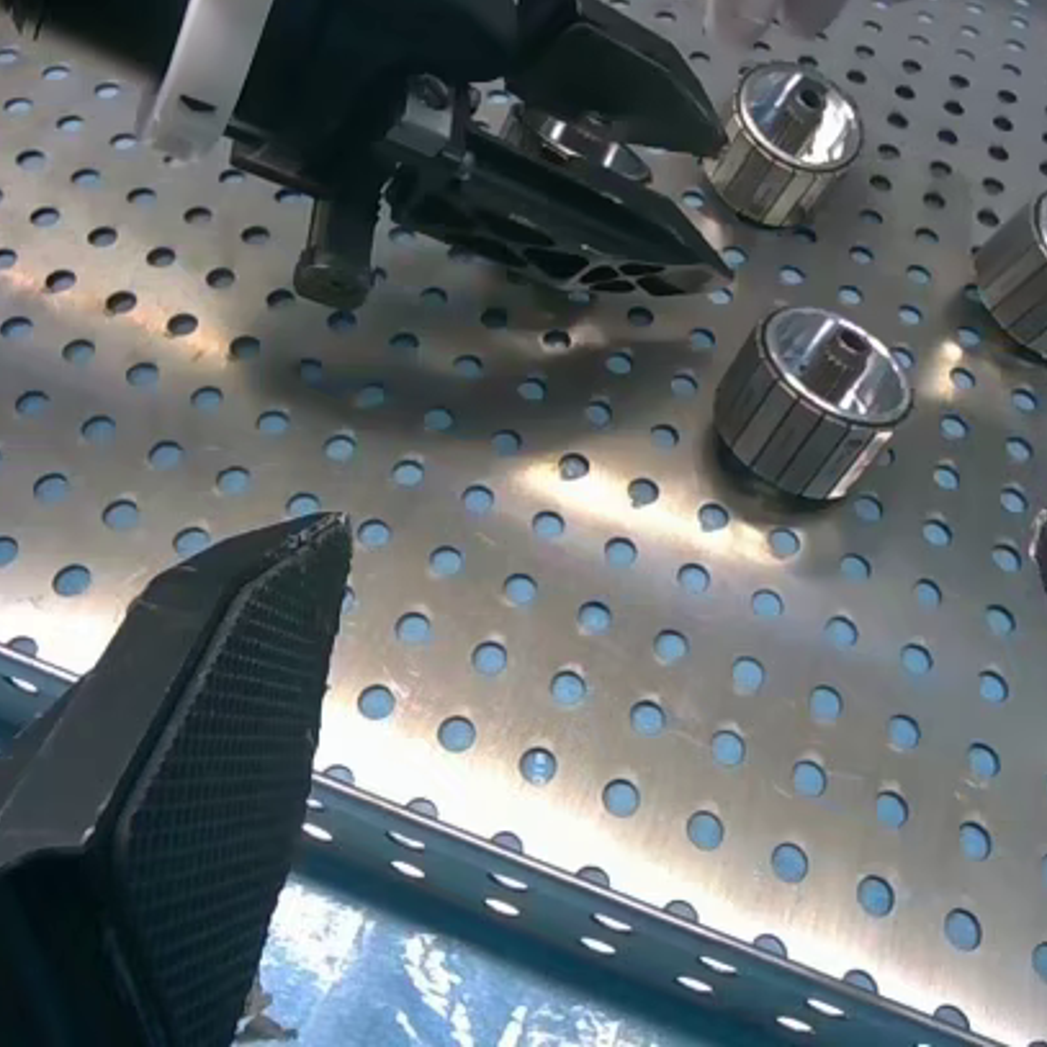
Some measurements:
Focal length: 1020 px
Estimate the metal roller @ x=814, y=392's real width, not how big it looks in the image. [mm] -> About 38 millimetres
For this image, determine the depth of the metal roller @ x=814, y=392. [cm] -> About 22.2 centimetres
